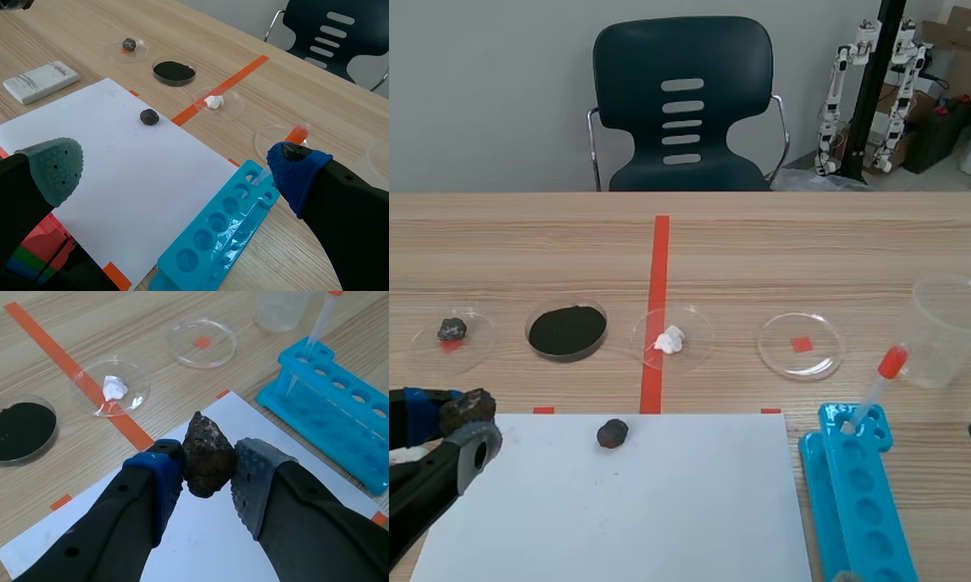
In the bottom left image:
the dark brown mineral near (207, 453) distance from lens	13 cm
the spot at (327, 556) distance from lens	9 cm
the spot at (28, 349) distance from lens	41 cm
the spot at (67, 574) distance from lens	7 cm
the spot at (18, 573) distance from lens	26 cm
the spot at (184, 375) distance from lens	41 cm
